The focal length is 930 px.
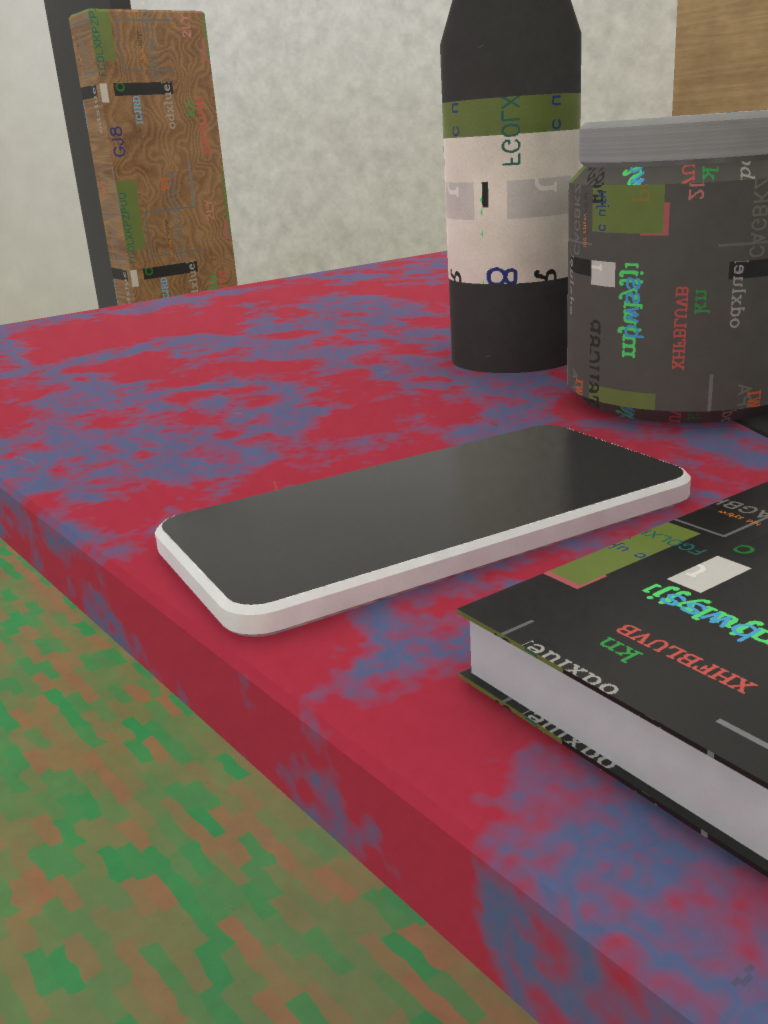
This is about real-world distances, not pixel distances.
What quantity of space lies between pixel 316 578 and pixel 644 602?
0.077m

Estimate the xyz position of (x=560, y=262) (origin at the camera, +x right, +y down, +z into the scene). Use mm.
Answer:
(78, -110, 409)

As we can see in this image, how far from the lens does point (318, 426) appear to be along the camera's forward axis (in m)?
0.364

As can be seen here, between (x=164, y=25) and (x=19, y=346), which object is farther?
(x=164, y=25)

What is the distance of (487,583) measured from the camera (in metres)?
0.230

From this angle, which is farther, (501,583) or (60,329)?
(60,329)

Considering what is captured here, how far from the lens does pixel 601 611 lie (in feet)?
0.583

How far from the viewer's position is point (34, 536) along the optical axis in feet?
1.012

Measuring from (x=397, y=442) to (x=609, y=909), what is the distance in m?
0.224

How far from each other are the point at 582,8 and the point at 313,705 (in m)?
3.809

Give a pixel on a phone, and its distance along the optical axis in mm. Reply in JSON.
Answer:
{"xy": [407, 524], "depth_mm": 246}

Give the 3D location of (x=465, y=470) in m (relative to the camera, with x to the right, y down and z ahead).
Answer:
(0.025, -0.013, 0.282)

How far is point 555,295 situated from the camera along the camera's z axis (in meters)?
0.413

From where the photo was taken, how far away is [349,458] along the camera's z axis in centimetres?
32.6

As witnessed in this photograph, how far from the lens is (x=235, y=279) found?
5.588 feet

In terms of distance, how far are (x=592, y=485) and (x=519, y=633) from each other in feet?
0.336

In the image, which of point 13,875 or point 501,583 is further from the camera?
point 13,875

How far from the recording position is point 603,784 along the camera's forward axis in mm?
158
